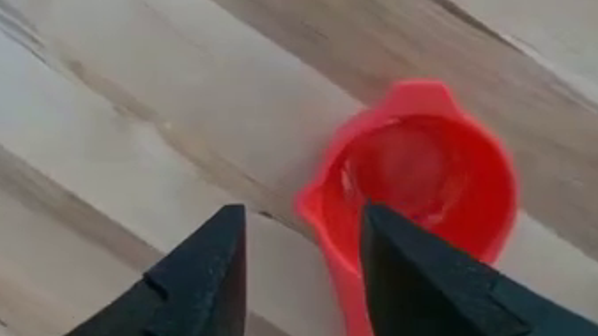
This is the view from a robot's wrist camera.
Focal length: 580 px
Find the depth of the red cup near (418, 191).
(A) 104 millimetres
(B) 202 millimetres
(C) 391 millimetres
B

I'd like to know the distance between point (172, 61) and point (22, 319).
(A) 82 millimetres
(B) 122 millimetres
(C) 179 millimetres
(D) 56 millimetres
B

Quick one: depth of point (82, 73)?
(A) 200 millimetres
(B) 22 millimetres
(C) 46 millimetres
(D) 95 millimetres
A

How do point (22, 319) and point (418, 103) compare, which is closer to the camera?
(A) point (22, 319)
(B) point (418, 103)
B

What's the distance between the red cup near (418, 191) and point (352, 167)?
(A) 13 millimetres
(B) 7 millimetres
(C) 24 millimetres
C

